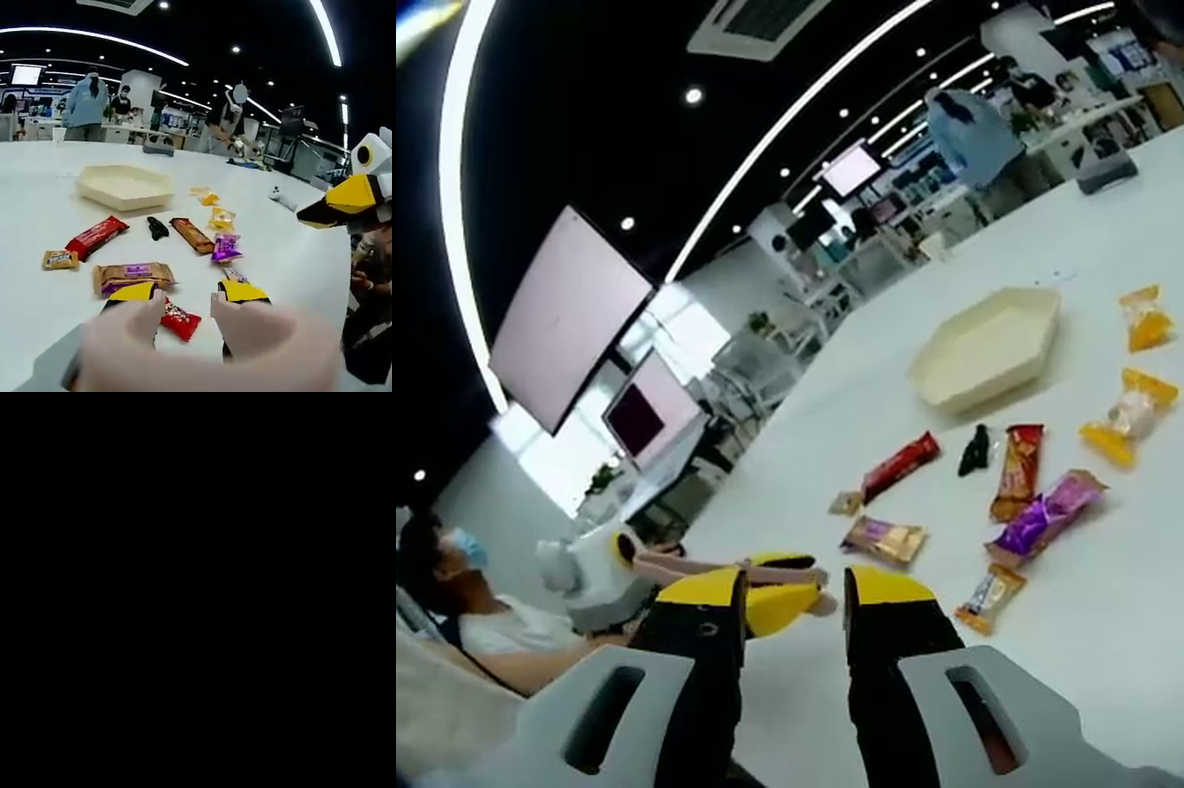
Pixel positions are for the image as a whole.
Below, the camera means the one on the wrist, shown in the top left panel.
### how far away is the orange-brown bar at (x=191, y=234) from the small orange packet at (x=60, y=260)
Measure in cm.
roughly 18.4 cm

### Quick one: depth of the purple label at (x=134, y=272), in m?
roughly 0.167 m

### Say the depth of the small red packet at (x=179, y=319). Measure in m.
roughly 0.134 m

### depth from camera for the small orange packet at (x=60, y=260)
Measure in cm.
roughly 15.0 cm

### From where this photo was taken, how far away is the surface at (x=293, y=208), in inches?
roughly 23.0 in

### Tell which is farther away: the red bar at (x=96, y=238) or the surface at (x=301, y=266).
the surface at (x=301, y=266)

